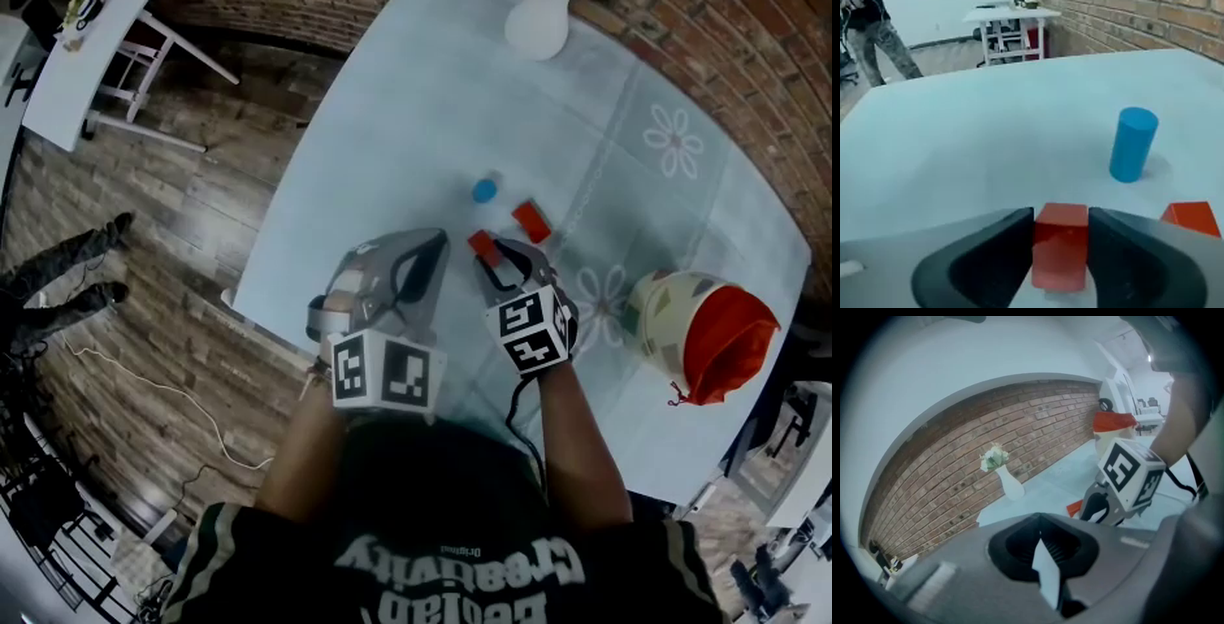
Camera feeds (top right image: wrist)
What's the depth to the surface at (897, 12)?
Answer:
109.3 in
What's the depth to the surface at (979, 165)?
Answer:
7.8 in
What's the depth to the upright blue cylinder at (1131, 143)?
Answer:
5.5 in
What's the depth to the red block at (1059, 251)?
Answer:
4.4 in
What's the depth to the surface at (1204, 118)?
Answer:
8.3 in
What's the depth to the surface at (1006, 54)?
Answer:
45.9 in
